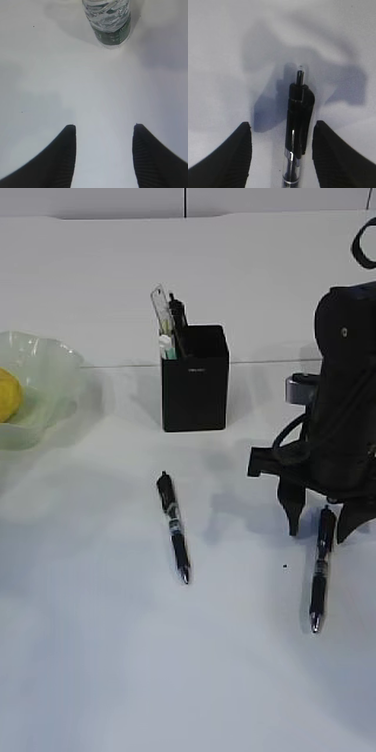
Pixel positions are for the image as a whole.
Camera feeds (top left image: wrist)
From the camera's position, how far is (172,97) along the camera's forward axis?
307mm

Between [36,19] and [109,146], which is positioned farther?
[36,19]

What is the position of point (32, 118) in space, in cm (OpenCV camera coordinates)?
(-11.0, 4.4, 35.2)

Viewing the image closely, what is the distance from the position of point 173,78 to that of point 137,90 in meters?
0.060

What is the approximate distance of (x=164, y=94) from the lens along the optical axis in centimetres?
31.0

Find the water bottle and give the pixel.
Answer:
(107, 21)

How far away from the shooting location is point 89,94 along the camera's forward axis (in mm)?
335

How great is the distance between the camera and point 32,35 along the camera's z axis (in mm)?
369

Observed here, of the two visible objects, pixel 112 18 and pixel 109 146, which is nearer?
pixel 112 18

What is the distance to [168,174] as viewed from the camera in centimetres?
6.9

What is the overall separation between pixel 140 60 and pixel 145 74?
26 mm

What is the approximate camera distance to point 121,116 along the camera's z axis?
0.321 metres

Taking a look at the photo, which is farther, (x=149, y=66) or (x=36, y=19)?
(x=36, y=19)

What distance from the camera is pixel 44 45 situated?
1.188 ft

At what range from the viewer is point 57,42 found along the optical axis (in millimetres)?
357

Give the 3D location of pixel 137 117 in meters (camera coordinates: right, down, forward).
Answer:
(0.070, 0.039, 0.315)

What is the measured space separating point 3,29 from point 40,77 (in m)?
0.126

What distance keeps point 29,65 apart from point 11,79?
0.137 feet
